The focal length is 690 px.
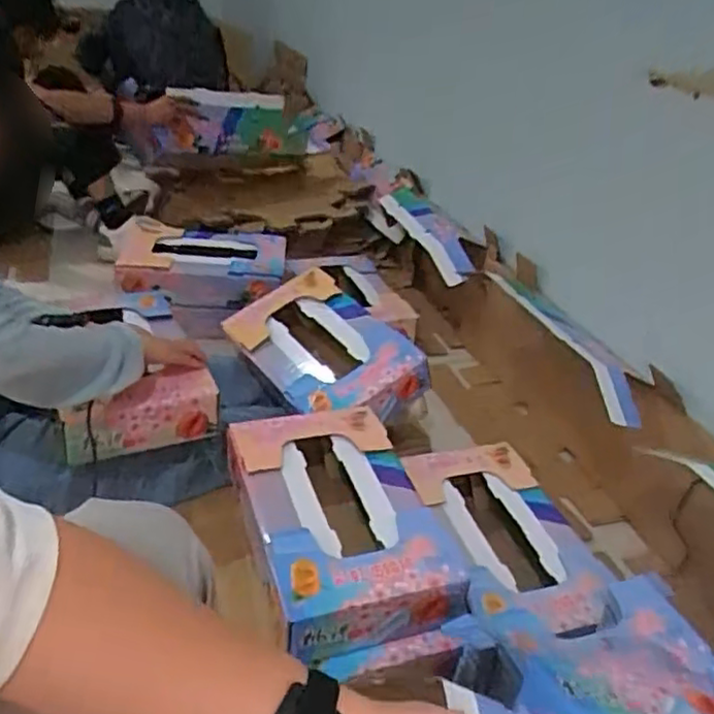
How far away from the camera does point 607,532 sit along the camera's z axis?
1.307 m

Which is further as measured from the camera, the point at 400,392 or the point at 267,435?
the point at 400,392

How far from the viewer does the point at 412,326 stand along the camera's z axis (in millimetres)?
1957

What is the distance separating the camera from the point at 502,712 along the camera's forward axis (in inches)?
20.42

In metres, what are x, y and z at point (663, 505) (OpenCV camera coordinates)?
(0.618, 0.298, 1.382)

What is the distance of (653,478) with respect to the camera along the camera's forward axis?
4.420ft

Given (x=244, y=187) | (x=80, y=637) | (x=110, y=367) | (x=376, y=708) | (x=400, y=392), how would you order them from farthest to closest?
(x=244, y=187)
(x=400, y=392)
(x=110, y=367)
(x=376, y=708)
(x=80, y=637)

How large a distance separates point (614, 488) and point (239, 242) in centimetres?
114.9

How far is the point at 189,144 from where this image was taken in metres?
2.467

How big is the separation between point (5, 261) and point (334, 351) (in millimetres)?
1110

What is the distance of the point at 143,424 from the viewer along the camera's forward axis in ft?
3.851

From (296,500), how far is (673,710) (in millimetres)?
570

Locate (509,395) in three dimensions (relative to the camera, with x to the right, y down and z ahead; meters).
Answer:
(0.388, 0.099, 1.748)

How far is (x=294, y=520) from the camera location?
102.6cm

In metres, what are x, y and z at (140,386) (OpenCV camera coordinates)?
(-0.378, 0.051, 1.199)

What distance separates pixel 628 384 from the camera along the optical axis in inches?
51.99

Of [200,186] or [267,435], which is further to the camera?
[200,186]

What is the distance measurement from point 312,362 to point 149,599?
1.025 metres

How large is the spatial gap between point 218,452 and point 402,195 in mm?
1310

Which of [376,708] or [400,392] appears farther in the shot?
[400,392]

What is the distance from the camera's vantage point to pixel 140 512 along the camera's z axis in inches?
20.54

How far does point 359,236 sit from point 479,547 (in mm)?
1522

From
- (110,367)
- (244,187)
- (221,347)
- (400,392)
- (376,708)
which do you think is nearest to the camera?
(376,708)
